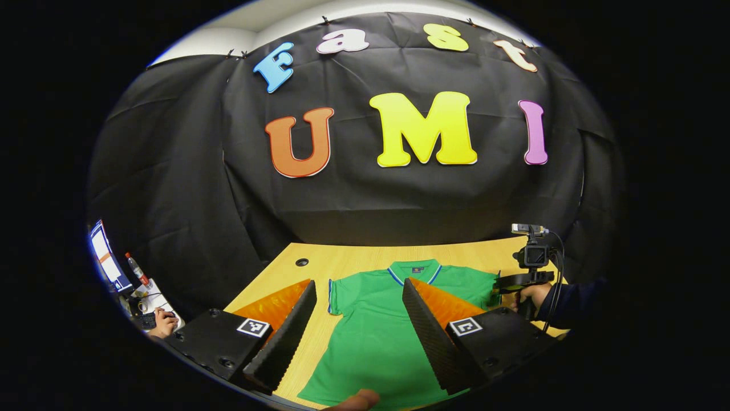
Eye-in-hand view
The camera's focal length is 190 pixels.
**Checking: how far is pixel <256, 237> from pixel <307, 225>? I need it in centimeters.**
32.6cm

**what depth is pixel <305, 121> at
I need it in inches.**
24.4in

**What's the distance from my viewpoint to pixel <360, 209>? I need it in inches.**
26.9in

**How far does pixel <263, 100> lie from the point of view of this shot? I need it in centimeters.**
60.7cm

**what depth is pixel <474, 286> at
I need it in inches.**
16.1in

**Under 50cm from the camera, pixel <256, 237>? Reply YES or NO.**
NO

